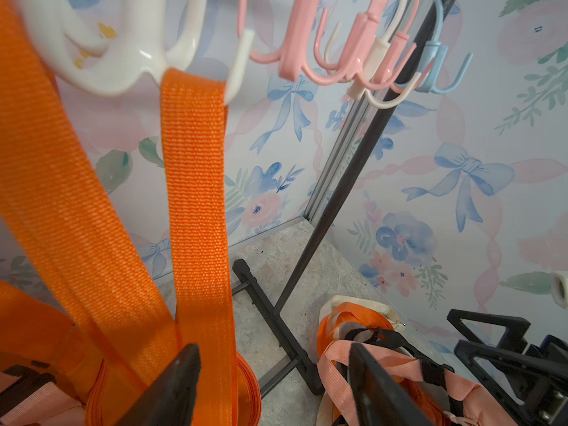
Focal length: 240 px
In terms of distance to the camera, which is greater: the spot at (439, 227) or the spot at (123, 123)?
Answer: spot at (439, 227)
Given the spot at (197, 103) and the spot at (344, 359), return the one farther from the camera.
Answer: spot at (344, 359)
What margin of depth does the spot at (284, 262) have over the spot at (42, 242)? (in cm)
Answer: 58.4
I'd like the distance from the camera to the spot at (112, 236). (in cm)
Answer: 8.7
